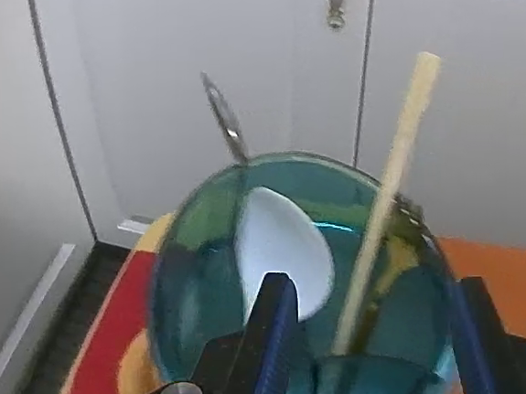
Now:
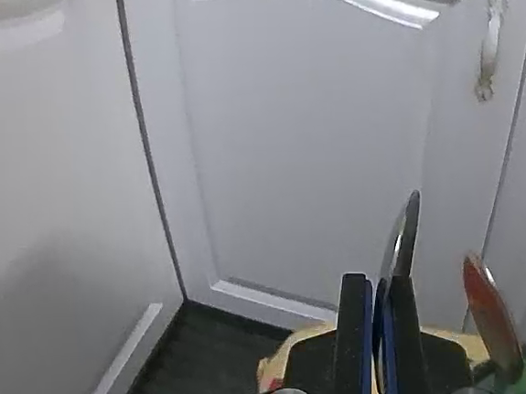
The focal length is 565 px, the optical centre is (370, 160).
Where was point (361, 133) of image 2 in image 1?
[235, 67]
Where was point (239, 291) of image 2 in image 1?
[142, 228]
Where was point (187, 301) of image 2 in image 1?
[98, 243]
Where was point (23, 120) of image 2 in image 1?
out of view
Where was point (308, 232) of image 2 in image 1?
[198, 164]
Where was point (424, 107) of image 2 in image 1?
[287, 39]
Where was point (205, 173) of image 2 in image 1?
[105, 115]
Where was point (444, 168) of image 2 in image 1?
[310, 94]
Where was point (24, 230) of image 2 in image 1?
out of view
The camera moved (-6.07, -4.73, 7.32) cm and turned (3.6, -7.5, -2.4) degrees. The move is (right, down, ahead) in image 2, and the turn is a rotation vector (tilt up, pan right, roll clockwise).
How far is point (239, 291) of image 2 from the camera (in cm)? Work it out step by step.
Match in image 1: (142, 228)
Lens distortion: too large to triangulate
Depth by eye ≈ 84.8 cm
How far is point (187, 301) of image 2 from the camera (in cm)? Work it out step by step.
Match in image 1: (98, 243)
Lens distortion: too large to triangulate
Depth by eye ≈ 93.1 cm
